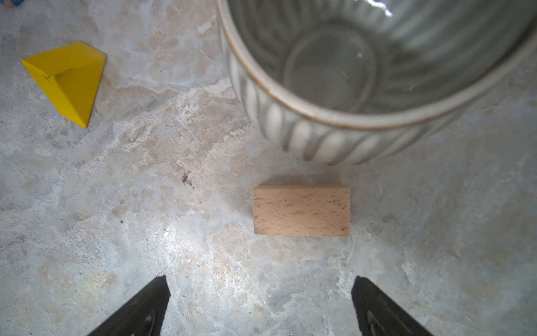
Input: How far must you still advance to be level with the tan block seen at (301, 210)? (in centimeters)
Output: About 3.7 cm
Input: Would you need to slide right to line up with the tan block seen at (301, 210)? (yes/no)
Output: Yes
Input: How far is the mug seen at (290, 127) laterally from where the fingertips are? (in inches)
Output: Right: 0.5 in
